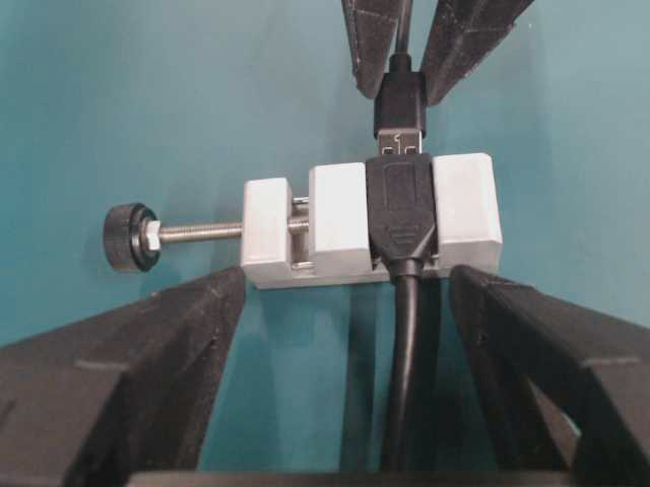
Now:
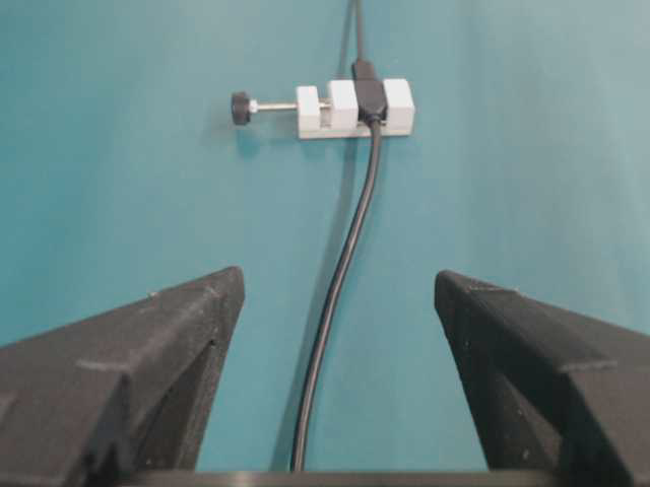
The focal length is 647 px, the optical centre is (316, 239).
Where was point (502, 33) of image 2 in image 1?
out of view
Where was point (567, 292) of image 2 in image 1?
out of view
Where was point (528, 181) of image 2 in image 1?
out of view
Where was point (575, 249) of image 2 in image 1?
out of view
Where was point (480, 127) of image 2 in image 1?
out of view
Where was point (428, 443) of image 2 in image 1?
out of view
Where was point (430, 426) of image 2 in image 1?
out of view
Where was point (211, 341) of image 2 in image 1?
on the gripper
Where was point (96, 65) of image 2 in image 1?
out of view
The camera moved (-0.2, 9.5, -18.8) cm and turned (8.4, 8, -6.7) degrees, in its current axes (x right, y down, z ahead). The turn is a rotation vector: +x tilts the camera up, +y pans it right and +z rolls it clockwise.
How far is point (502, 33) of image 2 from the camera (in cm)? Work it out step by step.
Match in image 1: out of view, so can't triangulate
Depth ≈ 41.3 cm
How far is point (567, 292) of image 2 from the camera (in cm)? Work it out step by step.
Match in image 1: out of view, so can't triangulate
Depth ≈ 31.3 cm
